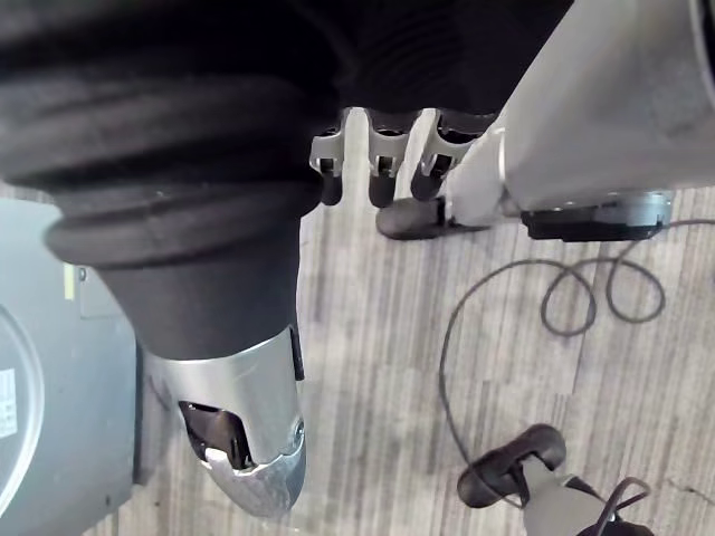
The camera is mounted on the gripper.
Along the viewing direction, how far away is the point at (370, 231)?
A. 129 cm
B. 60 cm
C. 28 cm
B.

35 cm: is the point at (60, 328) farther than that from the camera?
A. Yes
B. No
A.

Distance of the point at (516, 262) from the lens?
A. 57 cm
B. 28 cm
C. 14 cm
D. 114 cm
A.

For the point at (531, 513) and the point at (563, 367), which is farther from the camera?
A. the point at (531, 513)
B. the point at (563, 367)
B.

